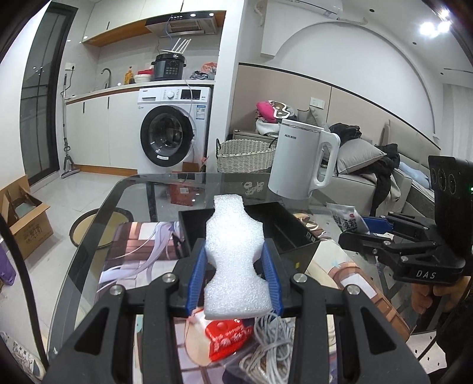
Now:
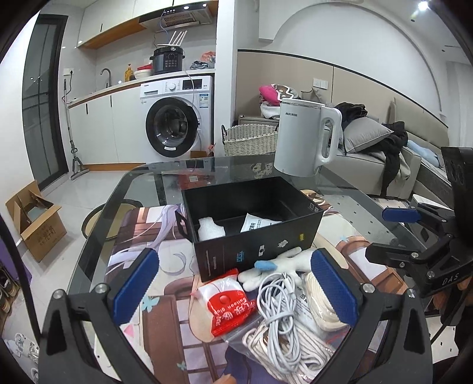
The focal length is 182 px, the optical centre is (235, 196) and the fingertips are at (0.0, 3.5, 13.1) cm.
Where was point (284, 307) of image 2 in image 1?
[281, 335]
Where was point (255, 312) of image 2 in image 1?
[251, 338]
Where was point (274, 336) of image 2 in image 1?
[273, 362]
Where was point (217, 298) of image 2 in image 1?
[215, 325]
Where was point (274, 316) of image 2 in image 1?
[272, 344]
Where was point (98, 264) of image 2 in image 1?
[88, 277]
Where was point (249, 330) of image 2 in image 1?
[246, 355]
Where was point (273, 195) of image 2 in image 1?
[269, 220]
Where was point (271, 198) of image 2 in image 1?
[267, 223]
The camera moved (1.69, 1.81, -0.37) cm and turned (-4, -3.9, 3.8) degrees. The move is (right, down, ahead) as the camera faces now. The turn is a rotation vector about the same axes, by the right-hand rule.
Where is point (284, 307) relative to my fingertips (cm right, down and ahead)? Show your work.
In image 1: (281, 335)
Lens distortion: too large to triangulate
Depth: about 15.0 cm
Right of the camera: about 4.8 cm
Down from the camera: about 10.9 cm
From the fingertips = (right, down, depth) - fingertips = (4.8, 10.9, 15.0) - (0.0, 3.5, 13.1) = (4.8, 7.4, 1.9) cm
Is that point where the fingertips would close? no
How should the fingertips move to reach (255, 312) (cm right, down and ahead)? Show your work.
In image 1: (251, 338)
Lens distortion: too large to triangulate
Depth: about 16.9 cm
Right of the camera: about 2.1 cm
Down from the camera: about 12.7 cm
From the fingertips = (right, down, depth) - fingertips = (2.1, 12.7, 16.9) - (0.0, 3.5, 13.1) = (2.1, 9.2, 3.8) cm
Is that point where the fingertips would close? no
